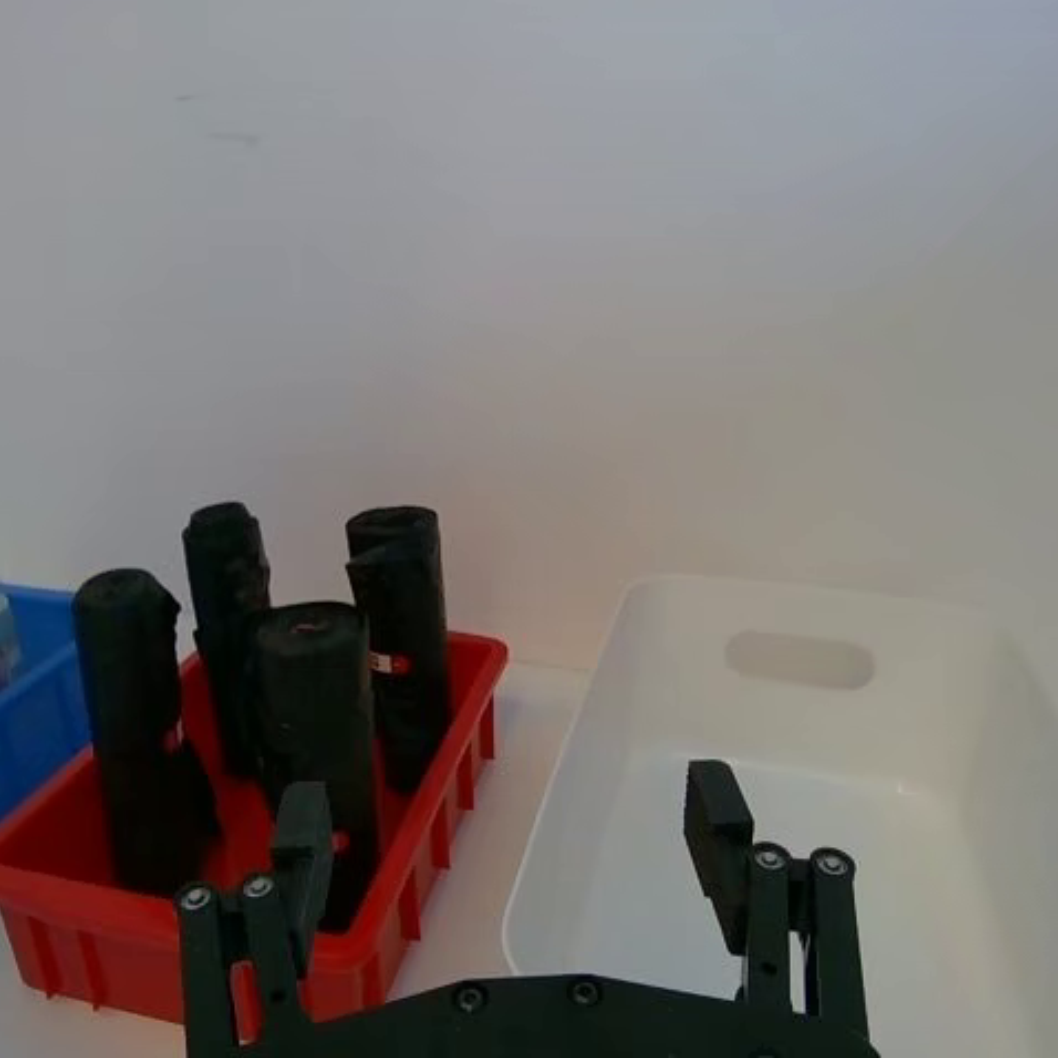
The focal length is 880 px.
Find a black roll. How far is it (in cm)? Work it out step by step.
Pixel: (160, 804)
Edge pixels: (94, 741), (179, 726)
Apparent size = √((179 − 94)² + (741 − 726)²) = 86 px
Real size ≈ 3.6 cm
Distance = focal length × real size ÷ apparent size = 880 × 3.6 ÷ 86 = 36.8 cm
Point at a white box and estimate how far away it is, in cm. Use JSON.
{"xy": [886, 731], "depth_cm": 47.8}
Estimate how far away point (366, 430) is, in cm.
59.8
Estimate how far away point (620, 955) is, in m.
0.391
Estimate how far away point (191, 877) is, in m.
0.421
